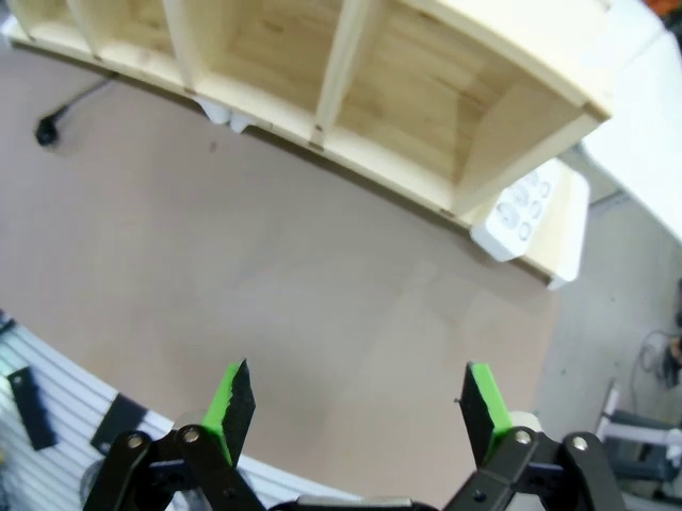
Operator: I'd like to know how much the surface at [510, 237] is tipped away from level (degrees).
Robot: 1
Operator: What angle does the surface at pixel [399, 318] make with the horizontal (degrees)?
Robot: 0
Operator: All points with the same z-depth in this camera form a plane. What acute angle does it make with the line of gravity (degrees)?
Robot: 74
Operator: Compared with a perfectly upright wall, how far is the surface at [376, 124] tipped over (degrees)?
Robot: 90
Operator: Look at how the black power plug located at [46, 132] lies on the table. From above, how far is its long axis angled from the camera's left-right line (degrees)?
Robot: 60
